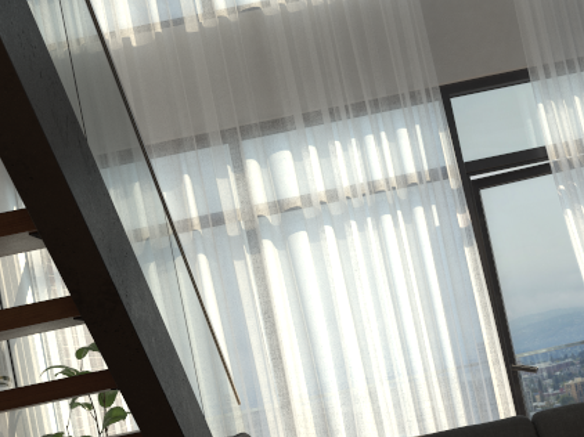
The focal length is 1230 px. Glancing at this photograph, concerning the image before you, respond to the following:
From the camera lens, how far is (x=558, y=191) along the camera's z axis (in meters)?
6.44

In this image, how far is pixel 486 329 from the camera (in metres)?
6.35

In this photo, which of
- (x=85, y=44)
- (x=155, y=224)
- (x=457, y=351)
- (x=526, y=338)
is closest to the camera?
(x=85, y=44)

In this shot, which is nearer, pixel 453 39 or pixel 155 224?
pixel 155 224

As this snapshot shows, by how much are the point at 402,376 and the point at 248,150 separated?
1.47m

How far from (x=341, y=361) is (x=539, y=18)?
6.87ft

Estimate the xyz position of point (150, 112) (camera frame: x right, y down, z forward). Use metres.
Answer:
(-0.74, -0.55, 6.55)

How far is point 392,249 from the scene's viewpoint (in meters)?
6.57

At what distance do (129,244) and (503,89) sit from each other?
13.8 feet

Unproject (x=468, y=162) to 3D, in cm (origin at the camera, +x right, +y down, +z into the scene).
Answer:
(97, -31, 670)

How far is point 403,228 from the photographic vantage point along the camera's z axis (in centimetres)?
659

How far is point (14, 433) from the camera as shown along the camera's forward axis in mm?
5840

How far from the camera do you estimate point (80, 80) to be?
3.07 meters

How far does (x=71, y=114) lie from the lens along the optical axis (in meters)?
2.64

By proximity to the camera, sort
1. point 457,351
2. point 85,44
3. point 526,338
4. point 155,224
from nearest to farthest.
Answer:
point 85,44, point 155,224, point 457,351, point 526,338

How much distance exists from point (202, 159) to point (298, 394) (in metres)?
1.36

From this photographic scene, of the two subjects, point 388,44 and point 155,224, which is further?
point 388,44

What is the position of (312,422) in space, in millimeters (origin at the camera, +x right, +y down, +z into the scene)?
(104, 1061, 6341)

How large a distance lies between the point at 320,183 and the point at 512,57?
126 cm

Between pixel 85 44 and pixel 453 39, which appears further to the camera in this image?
pixel 453 39

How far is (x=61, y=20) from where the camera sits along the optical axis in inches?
118

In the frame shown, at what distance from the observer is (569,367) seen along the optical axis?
6740mm

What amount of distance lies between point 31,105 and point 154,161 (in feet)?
14.4
